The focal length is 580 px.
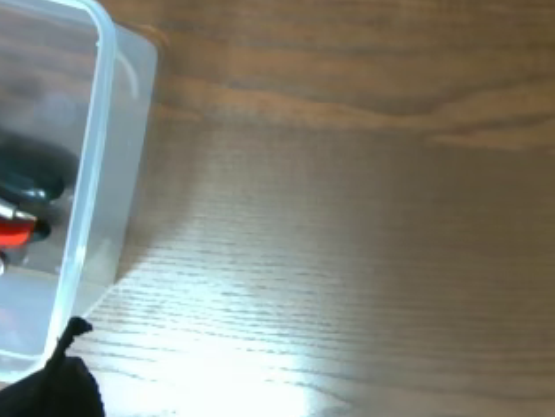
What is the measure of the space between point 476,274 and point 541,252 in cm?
4.4

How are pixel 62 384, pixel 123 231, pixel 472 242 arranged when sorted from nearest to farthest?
pixel 62 384 < pixel 472 242 < pixel 123 231

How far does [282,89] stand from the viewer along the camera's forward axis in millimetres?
354

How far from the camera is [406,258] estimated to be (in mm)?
362

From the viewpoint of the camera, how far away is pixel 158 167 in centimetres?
37.4

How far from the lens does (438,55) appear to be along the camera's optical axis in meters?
0.337

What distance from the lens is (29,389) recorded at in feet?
0.278

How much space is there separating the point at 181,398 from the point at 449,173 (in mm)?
231

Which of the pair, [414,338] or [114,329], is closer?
[414,338]

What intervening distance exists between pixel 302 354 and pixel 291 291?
0.141ft

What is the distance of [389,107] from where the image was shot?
34.6 centimetres

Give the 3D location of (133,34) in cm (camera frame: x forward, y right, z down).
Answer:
(34.3, -8.0, -10.0)

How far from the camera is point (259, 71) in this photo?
0.354 m

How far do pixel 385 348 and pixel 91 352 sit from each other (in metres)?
0.193

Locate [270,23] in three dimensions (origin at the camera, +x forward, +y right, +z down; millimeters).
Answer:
(348, -3, -111)

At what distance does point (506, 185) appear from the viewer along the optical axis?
0.345 metres

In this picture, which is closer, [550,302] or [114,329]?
[550,302]

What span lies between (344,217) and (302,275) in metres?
0.047

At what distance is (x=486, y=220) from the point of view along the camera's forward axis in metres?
0.350

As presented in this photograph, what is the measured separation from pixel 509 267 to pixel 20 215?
0.300 metres

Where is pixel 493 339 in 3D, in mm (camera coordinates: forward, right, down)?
(363, 142, 87)

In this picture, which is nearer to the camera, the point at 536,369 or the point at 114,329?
the point at 536,369

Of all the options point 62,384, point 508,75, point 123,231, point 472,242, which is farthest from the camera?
point 123,231
